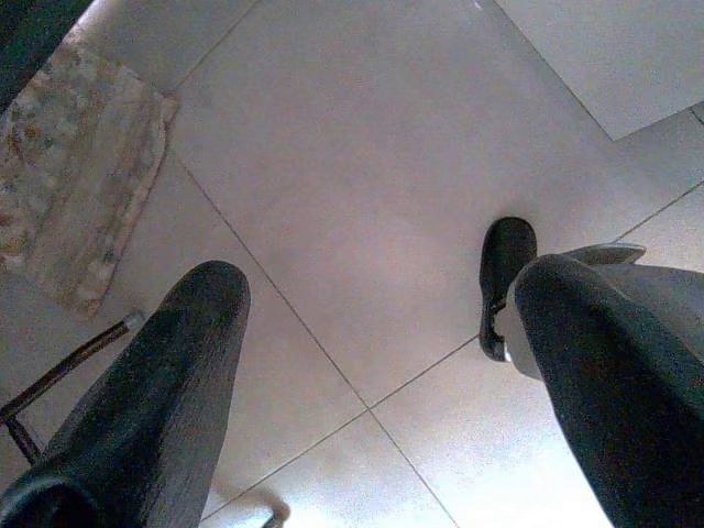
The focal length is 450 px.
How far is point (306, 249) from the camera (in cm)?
62.6
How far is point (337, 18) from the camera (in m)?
0.589
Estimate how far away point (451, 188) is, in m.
0.587
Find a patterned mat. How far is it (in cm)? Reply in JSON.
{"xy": [77, 176], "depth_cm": 65.3}
